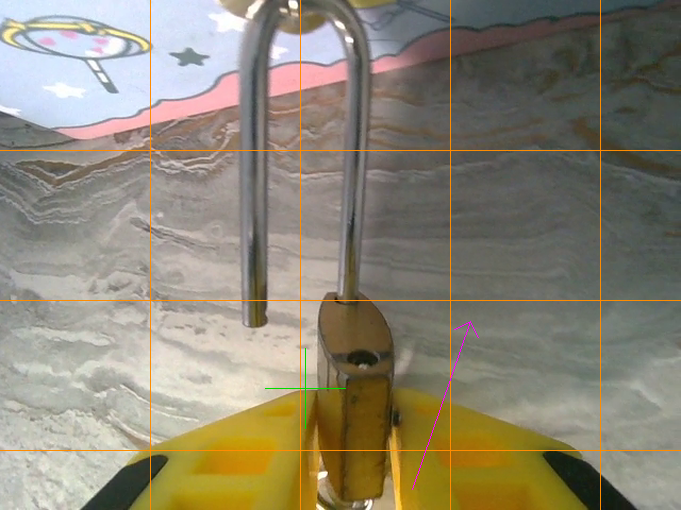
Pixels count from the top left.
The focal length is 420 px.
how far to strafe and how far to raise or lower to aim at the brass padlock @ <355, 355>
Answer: Right 0.001 m, then up 0.023 m
